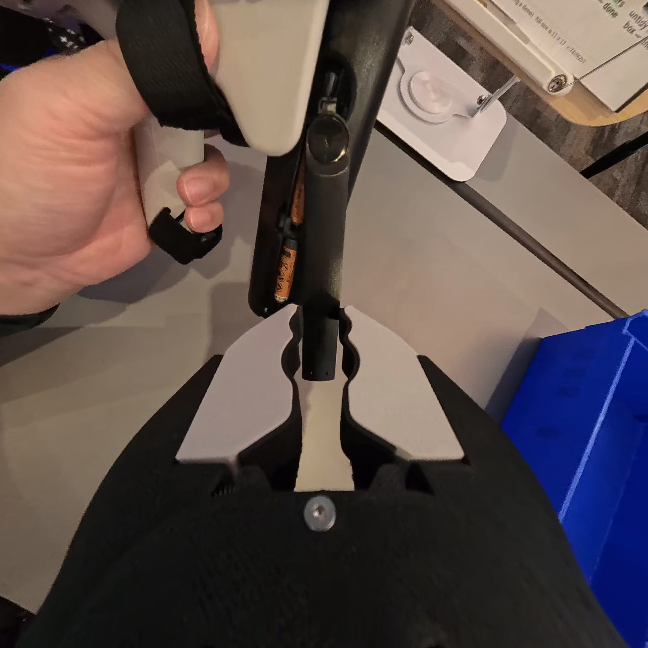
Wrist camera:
<question>Camera-to-spot at (x=322, y=162) range?</question>
<answer>11.5 cm</answer>
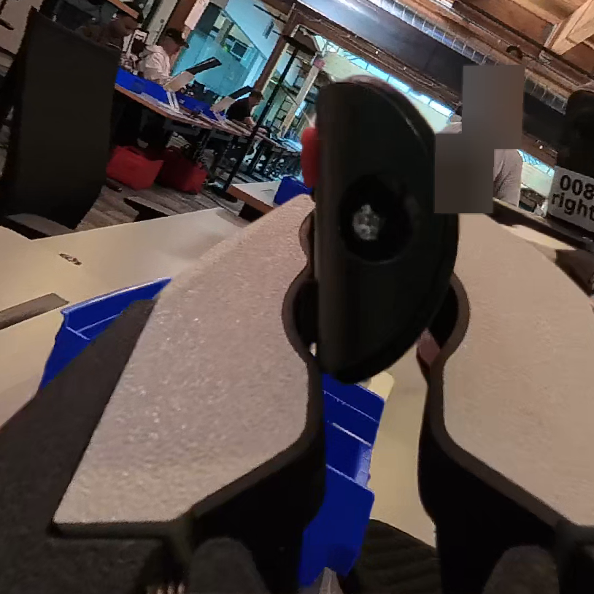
<question>Camera-to-spot at (x=217, y=360) range?</question>
<answer>8.7 cm</answer>
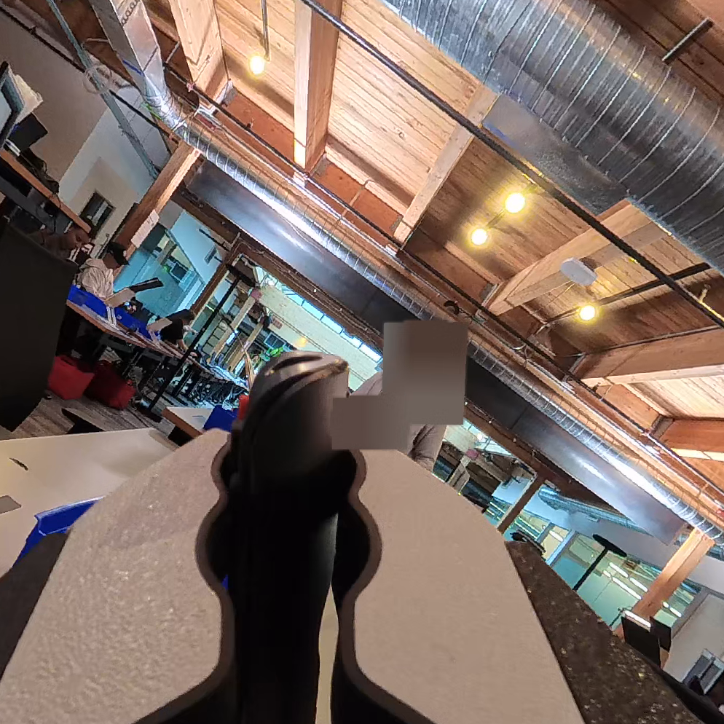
<question>Camera-to-spot at (x=714, y=344) range?</question>
<answer>486.0 cm</answer>
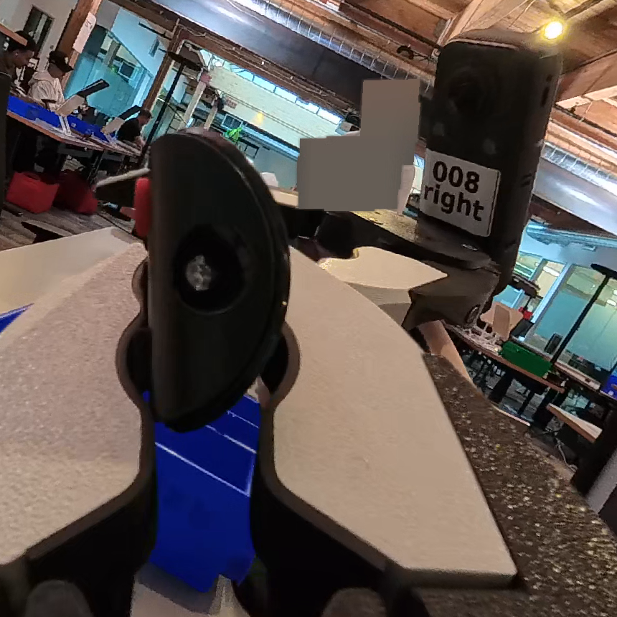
<question>Camera-to-spot at (x=463, y=42) range?</question>
<answer>23.8 cm</answer>
